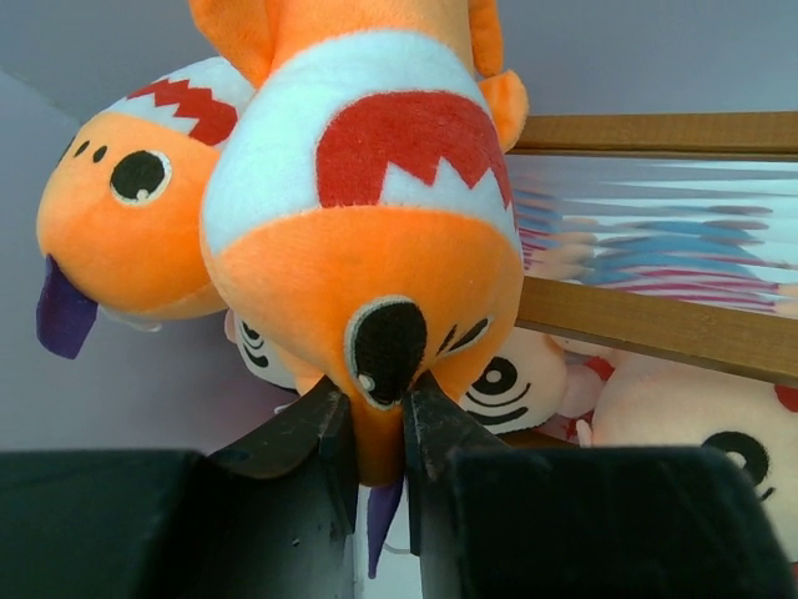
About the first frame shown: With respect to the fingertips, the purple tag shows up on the left side of the frame.
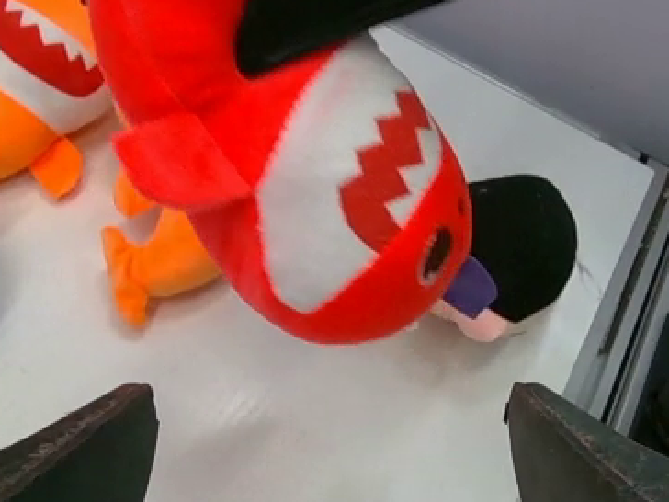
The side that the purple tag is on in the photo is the right.
